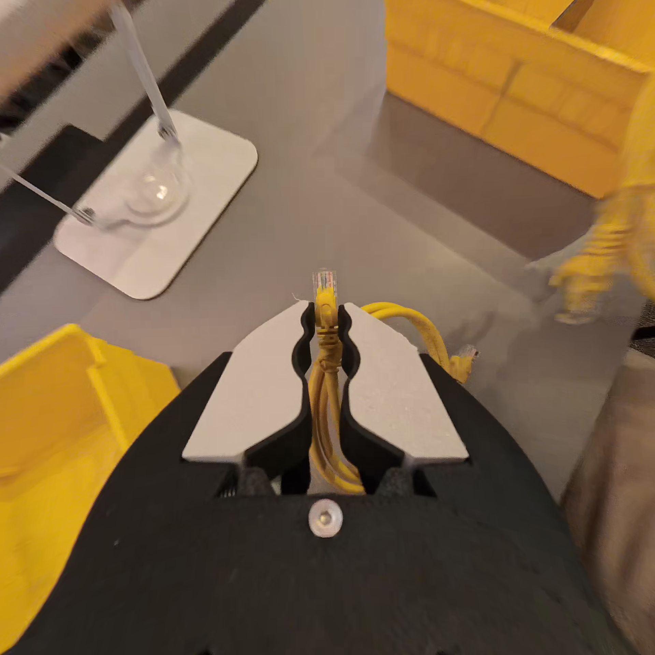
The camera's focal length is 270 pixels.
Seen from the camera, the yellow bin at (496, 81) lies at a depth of 9.7 in.
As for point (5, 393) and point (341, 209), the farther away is point (341, 209).
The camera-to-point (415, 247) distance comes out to 11.0 in.
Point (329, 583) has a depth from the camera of 1.6 in.
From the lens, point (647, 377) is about 10.4 in away.
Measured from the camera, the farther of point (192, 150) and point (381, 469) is point (192, 150).
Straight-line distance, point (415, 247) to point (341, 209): 3.6 in.
